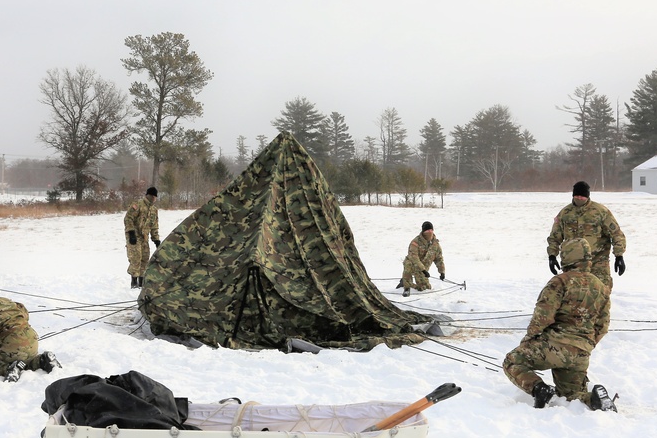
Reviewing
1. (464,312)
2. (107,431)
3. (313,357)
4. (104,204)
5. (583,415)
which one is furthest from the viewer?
(104,204)

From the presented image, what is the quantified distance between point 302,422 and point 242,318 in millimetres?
3237

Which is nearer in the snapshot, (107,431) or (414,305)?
(107,431)

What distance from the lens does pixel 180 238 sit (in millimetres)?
8078

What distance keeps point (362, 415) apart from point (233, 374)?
2.07 metres

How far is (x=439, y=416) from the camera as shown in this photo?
4.97 m

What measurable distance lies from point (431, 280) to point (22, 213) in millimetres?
22184

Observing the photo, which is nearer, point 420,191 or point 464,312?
point 464,312

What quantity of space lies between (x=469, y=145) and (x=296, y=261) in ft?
191

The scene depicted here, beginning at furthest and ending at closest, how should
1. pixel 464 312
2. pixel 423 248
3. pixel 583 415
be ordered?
pixel 423 248 > pixel 464 312 > pixel 583 415

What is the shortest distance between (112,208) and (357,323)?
2572 centimetres

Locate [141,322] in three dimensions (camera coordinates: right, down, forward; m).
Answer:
(-2.25, 1.25, 8.04)

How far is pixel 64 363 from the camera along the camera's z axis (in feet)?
20.7

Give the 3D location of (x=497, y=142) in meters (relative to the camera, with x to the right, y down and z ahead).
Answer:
(15.67, -7.08, 61.89)

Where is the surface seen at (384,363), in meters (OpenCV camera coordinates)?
(0.55, 1.41, 6.48)

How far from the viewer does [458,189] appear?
58694mm

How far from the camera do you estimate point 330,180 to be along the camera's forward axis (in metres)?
34.8

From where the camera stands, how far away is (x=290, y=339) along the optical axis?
23.6 ft

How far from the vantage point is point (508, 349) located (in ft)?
23.4

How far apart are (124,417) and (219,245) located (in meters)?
4.14

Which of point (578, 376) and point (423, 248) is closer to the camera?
point (578, 376)

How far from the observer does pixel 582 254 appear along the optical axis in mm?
5256

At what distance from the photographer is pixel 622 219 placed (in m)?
23.6
